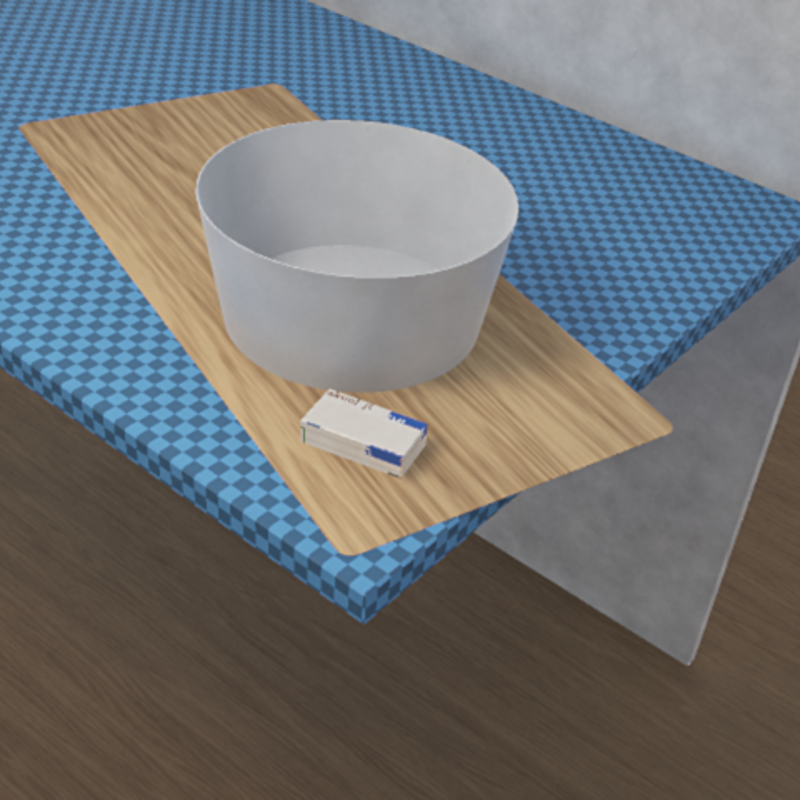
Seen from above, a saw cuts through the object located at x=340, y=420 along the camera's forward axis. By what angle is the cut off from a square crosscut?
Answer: approx. 26°
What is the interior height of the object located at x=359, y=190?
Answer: approx. 11.4 cm
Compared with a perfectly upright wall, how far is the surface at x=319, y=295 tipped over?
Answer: approx. 9°
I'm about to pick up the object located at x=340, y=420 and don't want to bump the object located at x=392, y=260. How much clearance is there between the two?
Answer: approx. 2.1 cm
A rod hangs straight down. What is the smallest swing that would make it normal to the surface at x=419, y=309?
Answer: approx. 81°
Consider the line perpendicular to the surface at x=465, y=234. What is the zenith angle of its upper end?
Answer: approx. 81°
